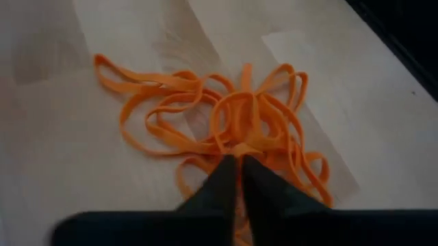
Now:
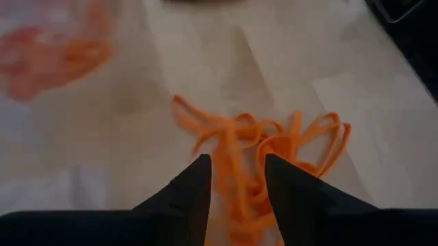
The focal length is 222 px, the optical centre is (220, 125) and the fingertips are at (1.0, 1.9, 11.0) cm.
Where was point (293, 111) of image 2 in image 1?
[242, 63]
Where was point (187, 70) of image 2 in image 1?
[112, 28]
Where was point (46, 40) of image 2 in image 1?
out of view
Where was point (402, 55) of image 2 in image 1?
[355, 12]
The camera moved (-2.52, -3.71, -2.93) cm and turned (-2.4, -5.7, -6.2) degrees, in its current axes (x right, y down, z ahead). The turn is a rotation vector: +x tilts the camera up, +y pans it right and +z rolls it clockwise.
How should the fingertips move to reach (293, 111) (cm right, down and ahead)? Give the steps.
Same point in image 1: (242, 63)
Lens distortion: small
With the camera's turn undone = (242, 63) rotated by (2.4, 5.7, 6.2) degrees = (272, 56)
Shift in y = 56 - 111 = -55 px
Pixels from centre = 56 - 125 = -69 px
Depth = (focal length * move down - pixels from centre * move ahead) / shift = (222 * (-3.71) - (-69) * (-2.93)) / (-55) = (-823.62 - 202.17) / (-55) = -1025.79 / (-55) = 18.7 cm
Right of the camera = (x - centre x) * depth / focal length = (293 - 220) * 18.7 / 222 = 6.1 cm
Down from the camera = (y - centre y) * depth / focal length = (111 - 125) * 18.7 / 222 = -1.2 cm
From the fingertips = (right, down, depth) - fingertips = (6.1, -1.2, 18.7) - (1.0, 1.9, 11.0) = (5.1, -3.1, 7.7) cm
Would closing now pinch that exact spot? no
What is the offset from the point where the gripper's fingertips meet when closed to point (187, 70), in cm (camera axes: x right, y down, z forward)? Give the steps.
Same point in image 1: (112, 28)
Lens distortion: small
With the camera's turn undone = (112, 28) rotated by (2.4, 5.7, 6.2) degrees = (147, 11)
Shift in y = 11 - 70 = -59 px
Pixels from centre = 11 - 125 = -114 px
Depth = (focal length * move down - pixels from centre * move ahead) / shift = (222 * (-3.71) - (-114) * (-2.93)) / (-59) = (-823.62 - 334.02) / (-59) = -1157.64 / (-59) = 19.6 cm
Right of the camera = (x - centre x) * depth / focal length = (187 - 220) * 19.6 / 222 = -2.9 cm
Down from the camera = (y - centre y) * depth / focal length = (70 - 125) * 19.6 / 222 = -4.9 cm
From the fingertips = (right, down, depth) - fingertips = (-2.9, -4.9, 19.6) - (1.0, 1.9, 11.0) = (-3.9, -6.8, 8.6) cm
Would closing now pinch that exact spot? no
